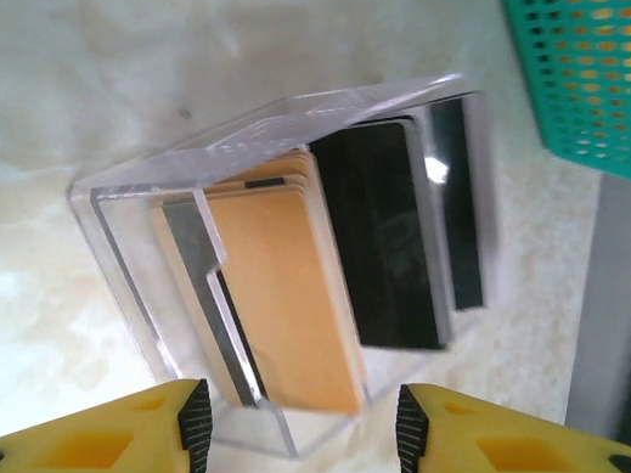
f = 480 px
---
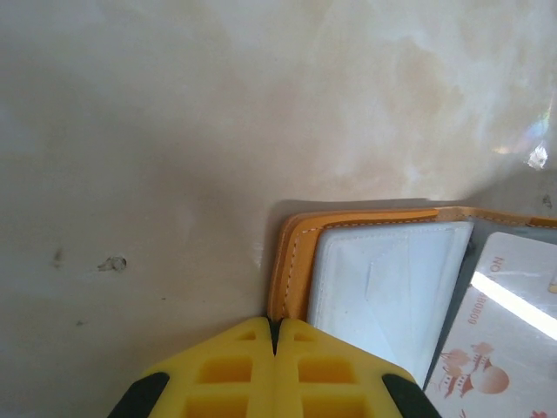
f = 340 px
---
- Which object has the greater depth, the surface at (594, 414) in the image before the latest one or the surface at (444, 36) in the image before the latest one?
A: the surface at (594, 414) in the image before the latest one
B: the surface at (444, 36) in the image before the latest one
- A
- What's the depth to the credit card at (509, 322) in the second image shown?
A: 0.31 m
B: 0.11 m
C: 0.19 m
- B
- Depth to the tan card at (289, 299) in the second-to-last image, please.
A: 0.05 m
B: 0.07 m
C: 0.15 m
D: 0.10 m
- C
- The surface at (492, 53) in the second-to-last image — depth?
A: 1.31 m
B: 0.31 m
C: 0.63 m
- B
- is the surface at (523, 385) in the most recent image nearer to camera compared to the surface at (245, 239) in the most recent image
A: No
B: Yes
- A
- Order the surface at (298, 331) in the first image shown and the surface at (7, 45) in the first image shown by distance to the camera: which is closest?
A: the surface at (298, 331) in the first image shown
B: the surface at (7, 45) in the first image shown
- B
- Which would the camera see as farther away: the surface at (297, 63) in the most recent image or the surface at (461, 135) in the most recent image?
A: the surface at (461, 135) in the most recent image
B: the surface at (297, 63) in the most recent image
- A
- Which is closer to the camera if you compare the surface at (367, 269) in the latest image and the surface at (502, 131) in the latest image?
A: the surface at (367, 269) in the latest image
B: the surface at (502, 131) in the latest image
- A
